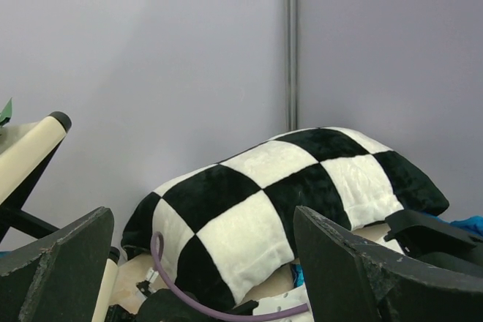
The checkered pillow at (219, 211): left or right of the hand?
Right.
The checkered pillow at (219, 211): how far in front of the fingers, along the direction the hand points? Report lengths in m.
0.235 meters.
